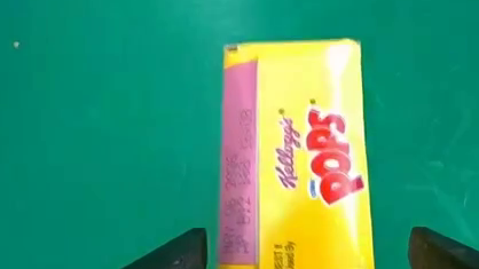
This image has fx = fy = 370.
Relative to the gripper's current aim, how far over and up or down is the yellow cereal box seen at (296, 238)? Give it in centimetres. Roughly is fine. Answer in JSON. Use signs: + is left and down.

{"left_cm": 1, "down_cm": -1}

